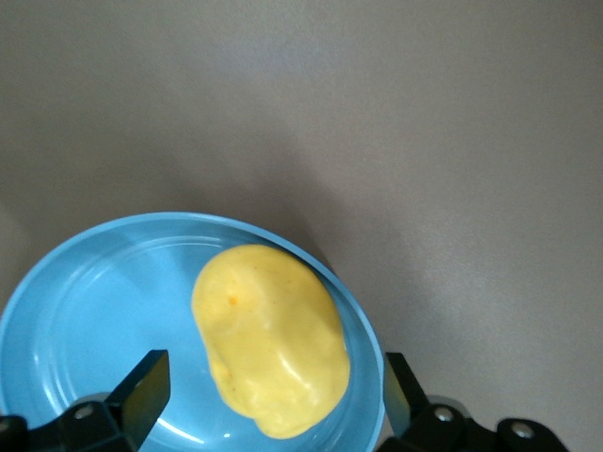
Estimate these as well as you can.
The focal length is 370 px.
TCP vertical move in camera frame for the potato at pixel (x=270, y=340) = up
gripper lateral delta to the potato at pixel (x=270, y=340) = left by 0.1 in
